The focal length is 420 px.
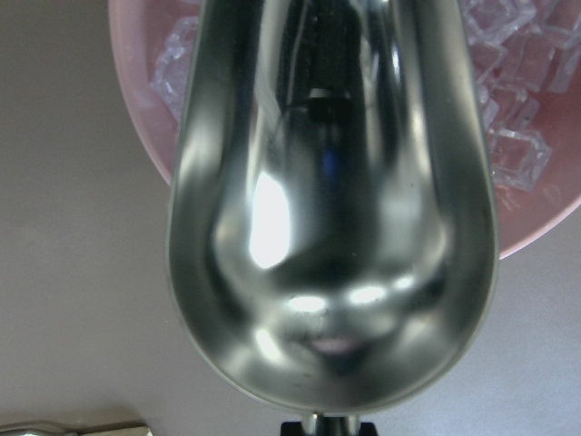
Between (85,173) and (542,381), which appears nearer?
(85,173)

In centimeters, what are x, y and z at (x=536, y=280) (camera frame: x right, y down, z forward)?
(17.7, 4.6, 30.3)

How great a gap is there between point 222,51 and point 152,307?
23.3 centimetres

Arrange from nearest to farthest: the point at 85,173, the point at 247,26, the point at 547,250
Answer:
1. the point at 247,26
2. the point at 85,173
3. the point at 547,250

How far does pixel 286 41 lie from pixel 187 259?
0.074 meters

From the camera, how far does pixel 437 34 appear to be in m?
0.129

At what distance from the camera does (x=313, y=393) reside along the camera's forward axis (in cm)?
13.0

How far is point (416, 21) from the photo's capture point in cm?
12.7

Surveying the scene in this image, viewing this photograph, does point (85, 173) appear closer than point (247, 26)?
No

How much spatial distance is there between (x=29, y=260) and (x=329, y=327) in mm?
255

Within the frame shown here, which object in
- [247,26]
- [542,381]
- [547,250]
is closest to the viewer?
[247,26]

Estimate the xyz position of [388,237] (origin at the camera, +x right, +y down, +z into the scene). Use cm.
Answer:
(3.0, 0.7, 13.1)

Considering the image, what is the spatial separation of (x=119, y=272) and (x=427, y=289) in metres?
0.234

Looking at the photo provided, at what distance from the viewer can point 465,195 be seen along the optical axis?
0.133 m

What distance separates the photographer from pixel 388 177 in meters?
0.130

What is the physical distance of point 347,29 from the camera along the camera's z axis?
0.127m

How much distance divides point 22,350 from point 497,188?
13.88 inches

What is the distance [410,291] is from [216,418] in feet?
0.940

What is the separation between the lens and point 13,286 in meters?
0.302

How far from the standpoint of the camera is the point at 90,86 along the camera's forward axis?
24.7 centimetres

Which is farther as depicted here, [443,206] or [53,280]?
[53,280]

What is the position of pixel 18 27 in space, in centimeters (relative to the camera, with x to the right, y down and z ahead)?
(-15.3, -10.6, 23.3)

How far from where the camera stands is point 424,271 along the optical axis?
0.132 m
